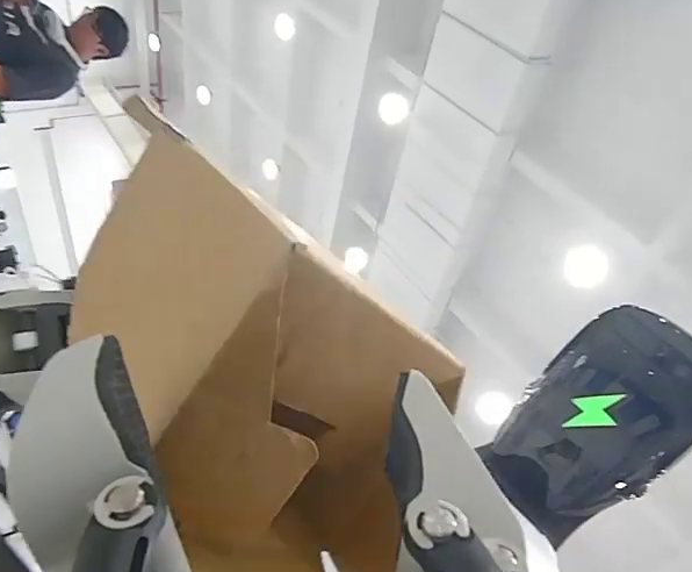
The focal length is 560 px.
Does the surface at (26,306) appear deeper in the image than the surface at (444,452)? yes
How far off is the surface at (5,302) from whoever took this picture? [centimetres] 22.9 cm
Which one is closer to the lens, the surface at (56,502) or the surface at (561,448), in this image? the surface at (56,502)
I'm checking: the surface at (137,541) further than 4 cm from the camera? yes
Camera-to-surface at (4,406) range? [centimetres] 24.9 cm
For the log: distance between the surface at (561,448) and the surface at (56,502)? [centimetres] 53.3 cm
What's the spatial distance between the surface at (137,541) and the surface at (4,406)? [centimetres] 21.7 cm
